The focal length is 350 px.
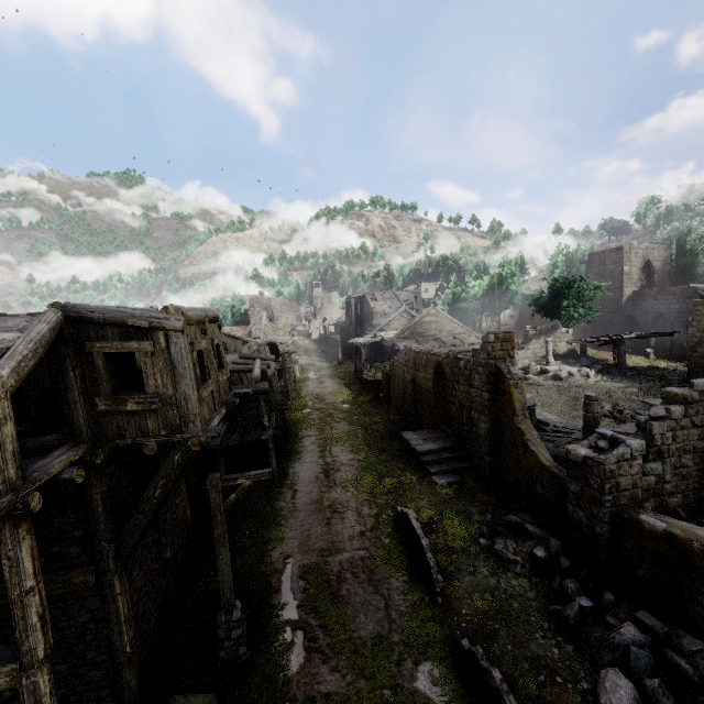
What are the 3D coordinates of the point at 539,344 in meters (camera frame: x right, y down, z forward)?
(17.30, -0.66, 32.47)

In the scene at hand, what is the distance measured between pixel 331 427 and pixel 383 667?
16338 millimetres

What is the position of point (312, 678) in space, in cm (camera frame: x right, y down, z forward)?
(-92, 765, 826)

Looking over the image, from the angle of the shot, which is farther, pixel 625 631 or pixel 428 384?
pixel 428 384

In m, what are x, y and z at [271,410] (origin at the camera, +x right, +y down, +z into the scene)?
(-4.50, 3.28, 19.61)

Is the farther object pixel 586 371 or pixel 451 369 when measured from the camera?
pixel 586 371

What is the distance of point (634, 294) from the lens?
116 ft

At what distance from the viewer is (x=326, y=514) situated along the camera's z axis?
14281 mm

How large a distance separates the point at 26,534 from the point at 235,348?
19.7 m

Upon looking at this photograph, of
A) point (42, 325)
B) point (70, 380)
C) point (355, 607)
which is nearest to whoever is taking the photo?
point (42, 325)

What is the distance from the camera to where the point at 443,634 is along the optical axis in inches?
367

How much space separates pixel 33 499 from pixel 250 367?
1388 cm

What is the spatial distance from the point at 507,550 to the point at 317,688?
23.1ft

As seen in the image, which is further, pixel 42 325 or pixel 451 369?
pixel 451 369

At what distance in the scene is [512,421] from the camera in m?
14.2

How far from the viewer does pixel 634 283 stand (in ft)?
116

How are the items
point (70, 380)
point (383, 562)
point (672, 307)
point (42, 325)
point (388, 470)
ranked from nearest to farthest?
point (42, 325)
point (70, 380)
point (383, 562)
point (388, 470)
point (672, 307)

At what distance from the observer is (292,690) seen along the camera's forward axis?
26.4 feet

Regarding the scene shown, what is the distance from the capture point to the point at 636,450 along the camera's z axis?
9938mm

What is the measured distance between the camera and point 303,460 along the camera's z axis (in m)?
19.1

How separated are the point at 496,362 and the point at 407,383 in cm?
996

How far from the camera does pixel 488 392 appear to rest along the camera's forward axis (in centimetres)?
1518

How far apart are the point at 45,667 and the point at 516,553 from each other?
12048 mm
